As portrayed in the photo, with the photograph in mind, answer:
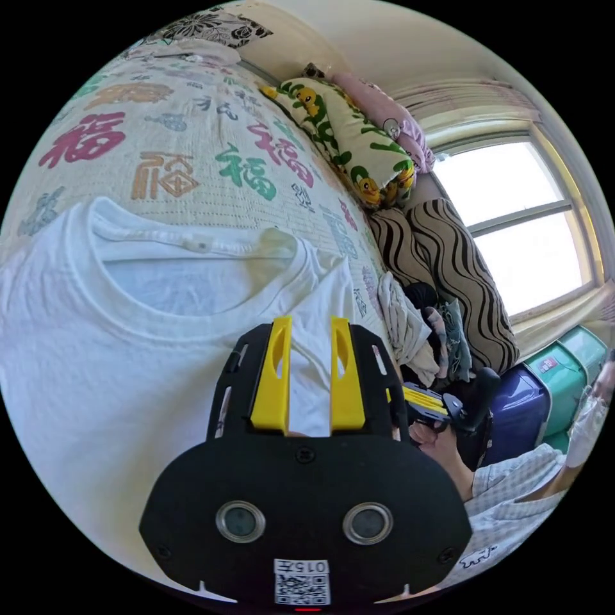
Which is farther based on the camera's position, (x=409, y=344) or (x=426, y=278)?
(x=426, y=278)

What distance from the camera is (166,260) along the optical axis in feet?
0.376

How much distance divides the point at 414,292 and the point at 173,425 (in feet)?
2.603

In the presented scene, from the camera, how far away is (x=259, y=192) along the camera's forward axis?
223 millimetres

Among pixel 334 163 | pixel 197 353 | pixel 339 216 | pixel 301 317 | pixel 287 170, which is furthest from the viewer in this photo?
pixel 334 163

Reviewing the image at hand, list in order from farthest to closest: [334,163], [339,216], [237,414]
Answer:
[334,163] → [339,216] → [237,414]

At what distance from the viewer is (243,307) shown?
0.539ft

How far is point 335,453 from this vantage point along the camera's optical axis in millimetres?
46

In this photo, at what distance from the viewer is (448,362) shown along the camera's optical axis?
0.568 meters

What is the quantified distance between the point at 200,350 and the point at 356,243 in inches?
21.41

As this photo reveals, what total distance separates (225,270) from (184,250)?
44 millimetres

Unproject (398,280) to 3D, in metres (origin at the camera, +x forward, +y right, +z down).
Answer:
(0.889, 0.468, -0.183)

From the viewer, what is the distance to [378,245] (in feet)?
2.950

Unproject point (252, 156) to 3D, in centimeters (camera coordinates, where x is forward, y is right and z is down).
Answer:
(23.2, -10.1, -27.5)

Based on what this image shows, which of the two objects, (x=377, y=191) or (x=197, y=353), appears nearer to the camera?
(x=197, y=353)

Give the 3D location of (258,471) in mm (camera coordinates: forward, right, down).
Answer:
(40, -16, 47)

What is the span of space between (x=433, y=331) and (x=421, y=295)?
0.167 metres

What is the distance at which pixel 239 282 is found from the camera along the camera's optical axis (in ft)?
0.548

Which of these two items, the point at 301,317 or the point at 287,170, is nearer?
the point at 301,317

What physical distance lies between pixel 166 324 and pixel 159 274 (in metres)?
0.040

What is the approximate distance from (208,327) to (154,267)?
6.6 cm

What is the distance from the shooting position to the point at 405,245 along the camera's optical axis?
0.851 m

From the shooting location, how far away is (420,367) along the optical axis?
561 millimetres
